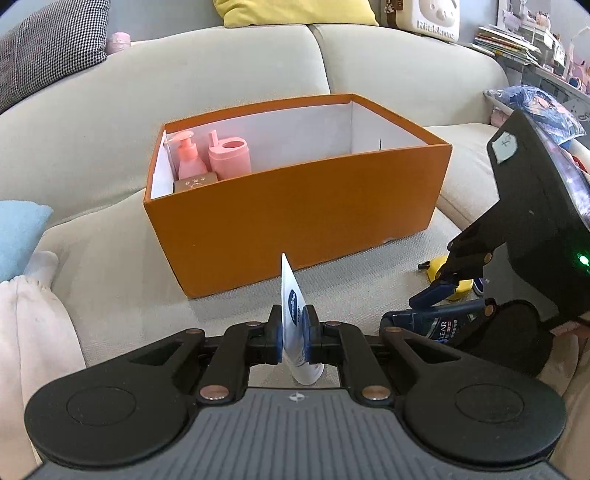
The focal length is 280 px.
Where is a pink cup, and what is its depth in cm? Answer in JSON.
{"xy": [231, 159], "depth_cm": 33.0}
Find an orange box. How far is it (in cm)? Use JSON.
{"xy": [295, 214], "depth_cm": 22.4}
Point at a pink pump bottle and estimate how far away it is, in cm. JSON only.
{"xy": [190, 159], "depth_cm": 32.4}
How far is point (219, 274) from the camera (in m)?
0.25
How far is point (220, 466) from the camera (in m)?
0.04
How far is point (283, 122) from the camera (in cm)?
36.5
